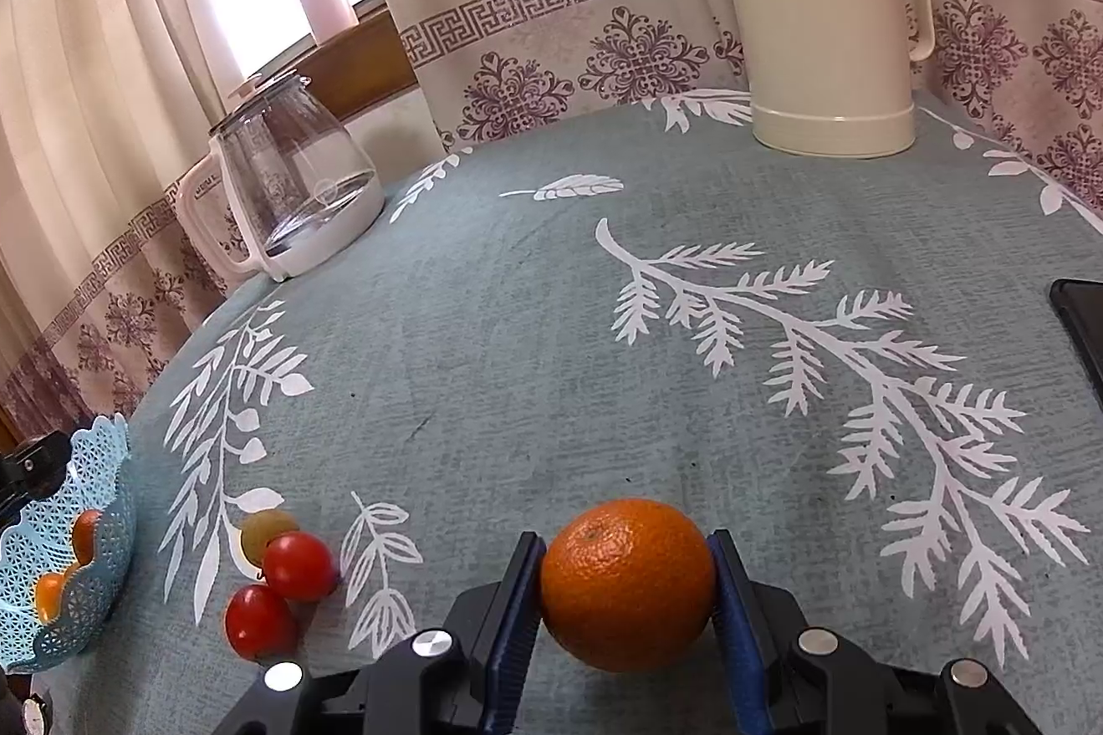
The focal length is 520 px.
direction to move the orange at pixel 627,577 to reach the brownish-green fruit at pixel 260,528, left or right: left
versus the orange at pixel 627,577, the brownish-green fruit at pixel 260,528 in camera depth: farther
